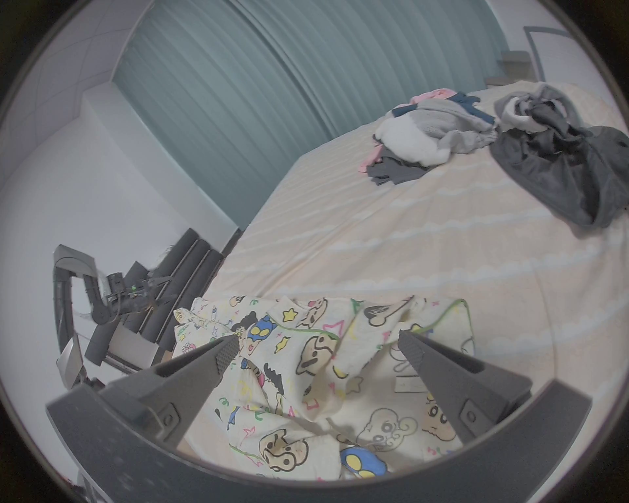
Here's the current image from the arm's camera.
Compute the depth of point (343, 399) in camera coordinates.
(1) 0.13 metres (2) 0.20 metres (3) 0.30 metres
(1) 0.13 metres

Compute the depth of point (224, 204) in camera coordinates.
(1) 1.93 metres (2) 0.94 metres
(1) 1.93 metres

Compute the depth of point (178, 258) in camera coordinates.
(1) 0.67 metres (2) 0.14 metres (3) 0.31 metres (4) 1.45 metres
(4) 1.45 metres

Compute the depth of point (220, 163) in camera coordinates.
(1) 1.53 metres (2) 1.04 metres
(1) 1.53 metres

